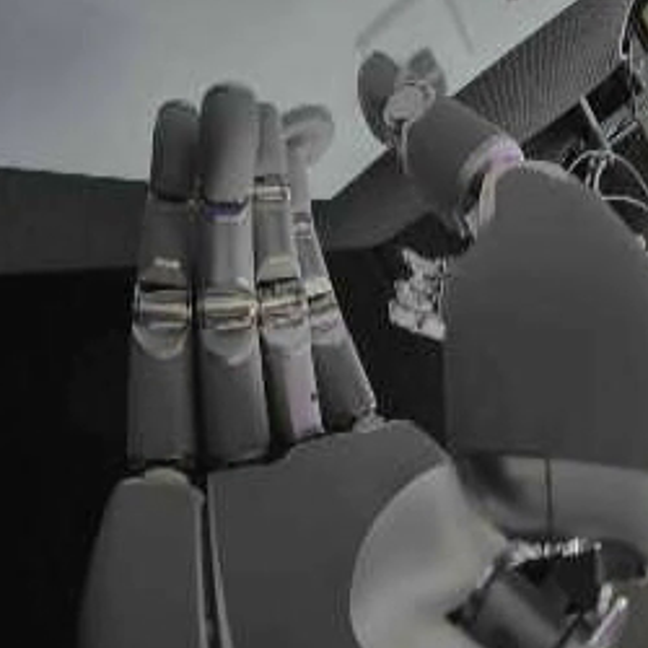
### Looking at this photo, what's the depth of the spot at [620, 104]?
84 centimeters

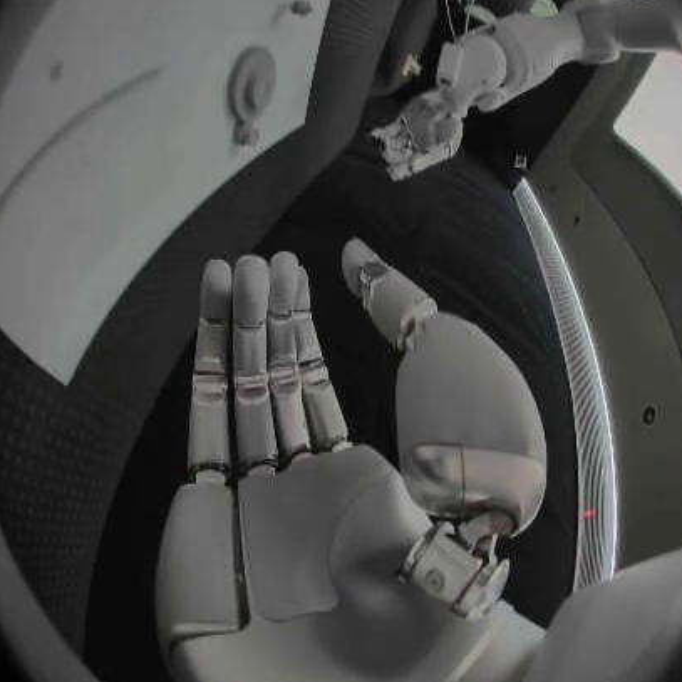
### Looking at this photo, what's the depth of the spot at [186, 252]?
19 centimeters

